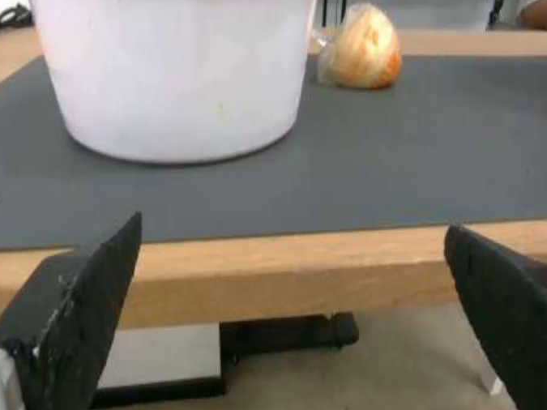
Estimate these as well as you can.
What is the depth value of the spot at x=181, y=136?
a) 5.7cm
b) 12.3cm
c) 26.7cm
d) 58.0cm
c
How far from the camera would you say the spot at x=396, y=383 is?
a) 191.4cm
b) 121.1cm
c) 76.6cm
b
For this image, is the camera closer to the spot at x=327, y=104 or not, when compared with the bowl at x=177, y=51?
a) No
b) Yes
a
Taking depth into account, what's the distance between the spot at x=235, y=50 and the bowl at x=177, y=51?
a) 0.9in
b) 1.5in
b
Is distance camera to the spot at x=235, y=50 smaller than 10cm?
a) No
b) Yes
a
